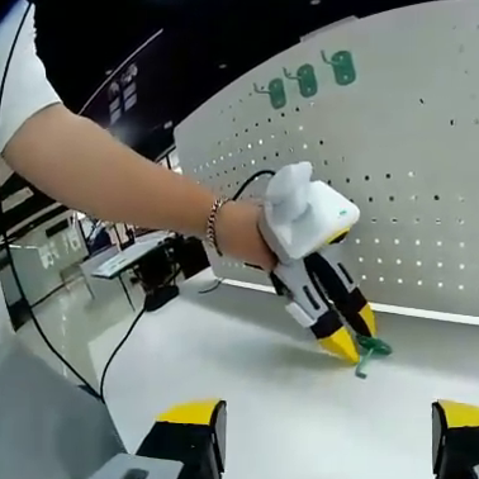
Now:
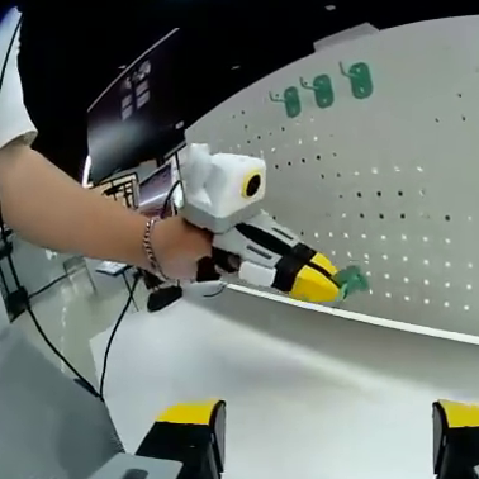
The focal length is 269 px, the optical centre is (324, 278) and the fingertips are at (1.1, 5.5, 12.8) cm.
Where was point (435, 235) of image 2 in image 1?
[425, 215]
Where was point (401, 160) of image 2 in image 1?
[386, 143]
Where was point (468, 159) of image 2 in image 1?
[453, 138]
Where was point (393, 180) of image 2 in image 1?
[380, 163]
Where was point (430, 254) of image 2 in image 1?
[421, 235]
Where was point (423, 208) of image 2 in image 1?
[412, 189]
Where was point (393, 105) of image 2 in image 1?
[377, 90]
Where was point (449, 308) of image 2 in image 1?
[443, 289]
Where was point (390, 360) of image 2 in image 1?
[388, 346]
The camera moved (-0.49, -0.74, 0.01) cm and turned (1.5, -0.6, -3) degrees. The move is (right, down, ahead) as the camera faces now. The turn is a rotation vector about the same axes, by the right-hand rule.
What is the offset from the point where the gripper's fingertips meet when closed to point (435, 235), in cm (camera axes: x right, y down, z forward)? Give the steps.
Match in image 1: (425, 215)
Lens distortion: small
Corrected for the turn = (425, 215) rotated by (-1.5, 0.6, 3) degrees = (431, 228)
Parallax in y = 228 - 235 = -7 px, too small to triangulate
Depth by eye ≈ 27.2 cm
Right of the camera ≈ 12.1 cm
Down from the camera ≈ -4.8 cm
From the fingertips = (right, down, depth) - fingertips = (12.1, -4.8, 27.2) - (1.1, 5.5, 12.8) = (11.0, -10.3, 14.4) cm
Between the fingers? no
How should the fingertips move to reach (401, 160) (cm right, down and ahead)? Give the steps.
Match in image 1: (386, 143)
Lens distortion: too large to triangulate
Depth by eye ≈ 25.8 cm
Right of the camera ≈ 8.2 cm
Down from the camera ≈ -12.6 cm
From the fingertips = (right, down, depth) - fingertips = (8.2, -12.6, 25.8) - (1.1, 5.5, 12.8) = (7.1, -18.1, 13.0) cm
Between the fingers? no
